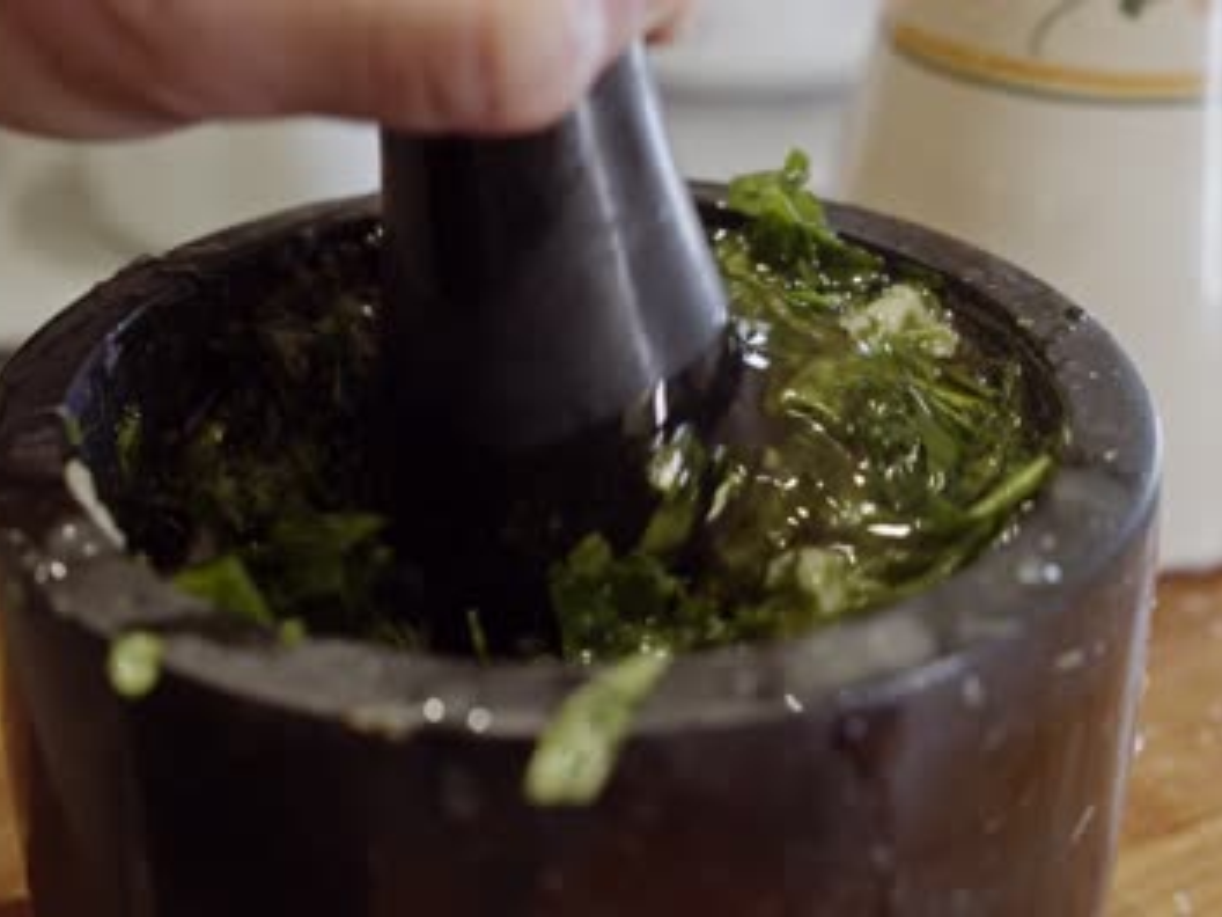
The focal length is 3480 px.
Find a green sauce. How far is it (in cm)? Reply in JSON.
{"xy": [723, 512], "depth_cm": 43.8}
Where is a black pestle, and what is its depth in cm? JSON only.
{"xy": [536, 349], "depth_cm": 42.3}
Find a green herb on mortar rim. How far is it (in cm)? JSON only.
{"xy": [591, 734], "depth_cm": 36.7}
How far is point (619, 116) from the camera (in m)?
0.417
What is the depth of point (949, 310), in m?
0.461
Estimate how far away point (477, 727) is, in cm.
36.9
